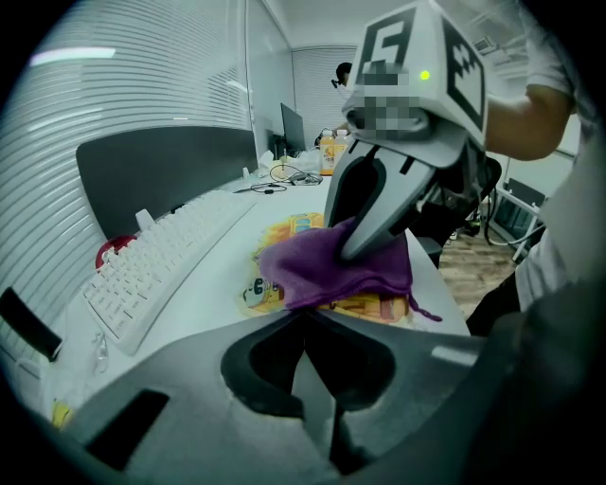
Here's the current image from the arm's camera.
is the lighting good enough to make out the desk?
Yes, the room is brightly lit and the desk is easy to see.
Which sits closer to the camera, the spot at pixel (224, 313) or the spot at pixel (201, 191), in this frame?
the spot at pixel (224, 313)
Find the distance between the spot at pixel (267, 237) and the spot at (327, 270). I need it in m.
0.124 meters
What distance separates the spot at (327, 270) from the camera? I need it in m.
0.118 meters
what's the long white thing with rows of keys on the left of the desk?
It's a computer keyboard.
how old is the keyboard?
Can't tell from a photo.
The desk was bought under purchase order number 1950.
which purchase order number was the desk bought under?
The desk was bought under purchase order number 1950.
